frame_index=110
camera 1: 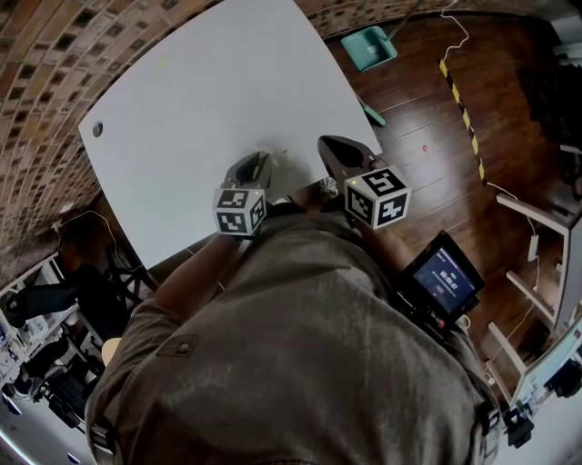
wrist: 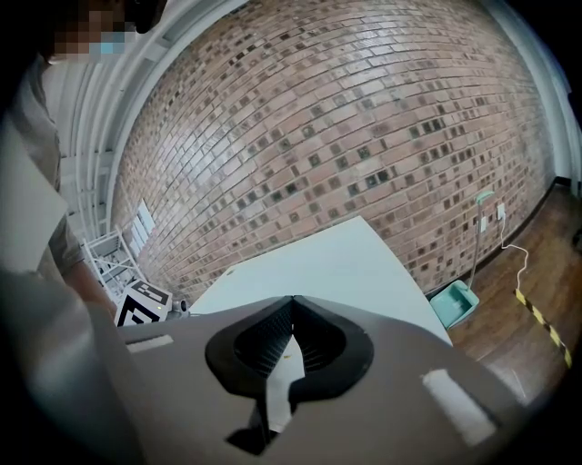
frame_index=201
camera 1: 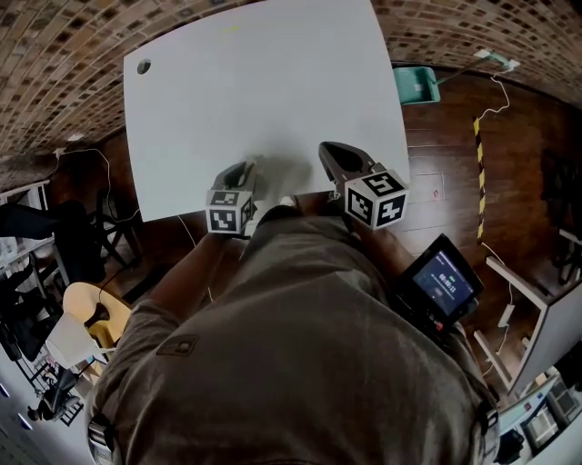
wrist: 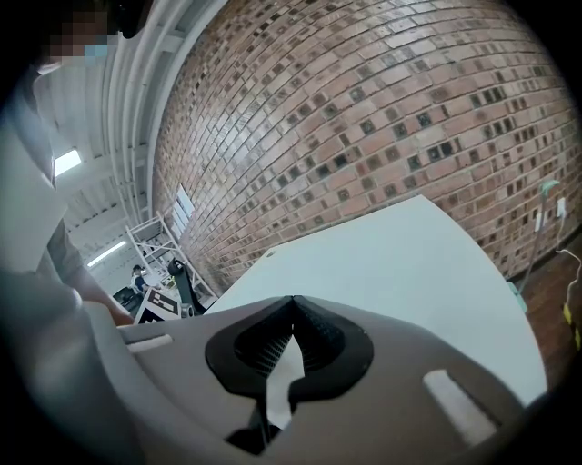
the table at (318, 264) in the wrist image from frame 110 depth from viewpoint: 14.9 inches
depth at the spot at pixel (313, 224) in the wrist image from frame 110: 23.9 inches
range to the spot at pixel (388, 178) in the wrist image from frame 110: 18.5 inches
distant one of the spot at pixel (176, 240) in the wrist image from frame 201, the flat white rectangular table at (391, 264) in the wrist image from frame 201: the spot at pixel (176, 240) in the wrist image from frame 201
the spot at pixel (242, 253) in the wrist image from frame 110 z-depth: 29.8 inches
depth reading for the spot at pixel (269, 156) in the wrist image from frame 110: 21.6 inches
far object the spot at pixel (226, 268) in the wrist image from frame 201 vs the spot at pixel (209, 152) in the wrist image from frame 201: the spot at pixel (226, 268) in the wrist image from frame 201
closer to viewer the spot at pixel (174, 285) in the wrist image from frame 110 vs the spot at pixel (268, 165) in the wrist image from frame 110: the spot at pixel (268, 165) in the wrist image from frame 110
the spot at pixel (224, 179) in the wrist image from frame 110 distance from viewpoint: 24.6 inches
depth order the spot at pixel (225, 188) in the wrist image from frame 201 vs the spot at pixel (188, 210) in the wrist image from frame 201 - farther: the spot at pixel (188, 210) in the wrist image from frame 201
